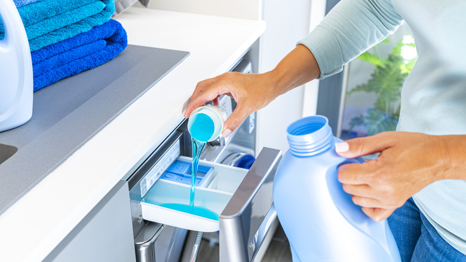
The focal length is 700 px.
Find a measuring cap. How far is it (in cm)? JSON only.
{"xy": [207, 122], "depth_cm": 123.1}
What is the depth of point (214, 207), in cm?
122.5
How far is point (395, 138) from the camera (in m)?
0.99
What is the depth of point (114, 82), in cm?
131.9
